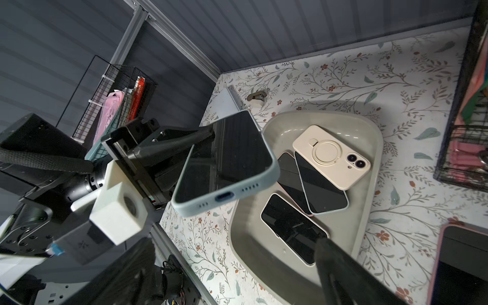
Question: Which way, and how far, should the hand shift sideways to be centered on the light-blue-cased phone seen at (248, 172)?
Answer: It's 0.006 m right.

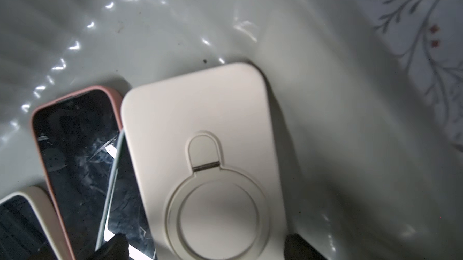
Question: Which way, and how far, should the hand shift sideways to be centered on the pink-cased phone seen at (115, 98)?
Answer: It's 0.059 m left.

